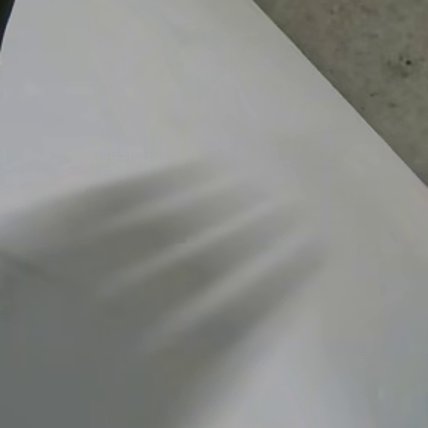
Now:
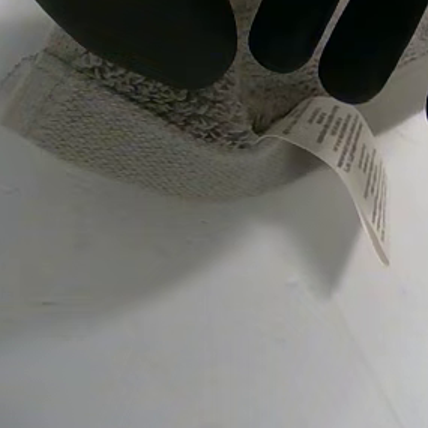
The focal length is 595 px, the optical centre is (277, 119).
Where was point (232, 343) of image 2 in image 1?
out of view
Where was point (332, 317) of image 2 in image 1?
out of view
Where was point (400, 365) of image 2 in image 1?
out of view
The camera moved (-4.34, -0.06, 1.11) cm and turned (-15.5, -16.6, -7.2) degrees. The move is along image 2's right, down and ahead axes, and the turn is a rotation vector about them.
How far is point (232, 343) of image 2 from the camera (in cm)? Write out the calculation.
Same point in image 1: out of view, so can't triangulate
Depth ≈ 14.5 cm
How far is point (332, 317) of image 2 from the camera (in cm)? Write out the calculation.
Same point in image 1: out of view, so can't triangulate
Depth ≈ 16.5 cm
